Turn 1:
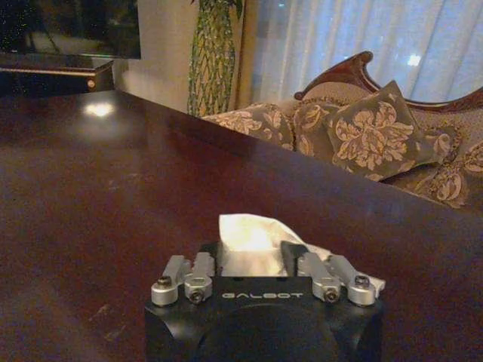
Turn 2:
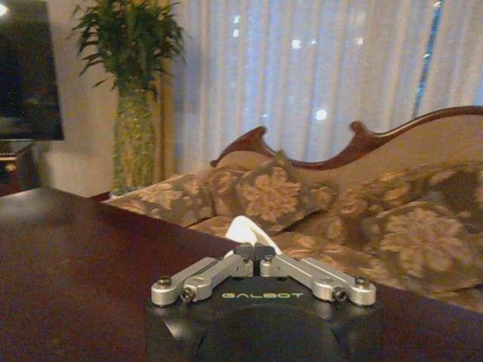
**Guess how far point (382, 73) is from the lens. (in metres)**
2.055 m.

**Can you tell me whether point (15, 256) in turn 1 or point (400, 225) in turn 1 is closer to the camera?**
Point (15, 256) in turn 1.

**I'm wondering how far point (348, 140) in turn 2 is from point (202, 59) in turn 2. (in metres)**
1.431 m.

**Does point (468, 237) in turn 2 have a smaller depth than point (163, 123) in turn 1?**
Nope.

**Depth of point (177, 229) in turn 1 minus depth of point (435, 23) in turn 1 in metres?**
-1.530 m.

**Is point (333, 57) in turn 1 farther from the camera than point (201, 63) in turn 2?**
Nope.

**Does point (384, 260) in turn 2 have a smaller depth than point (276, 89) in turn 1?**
Yep.

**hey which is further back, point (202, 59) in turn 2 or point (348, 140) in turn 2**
Point (202, 59) in turn 2.

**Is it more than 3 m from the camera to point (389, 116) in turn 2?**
Nope.

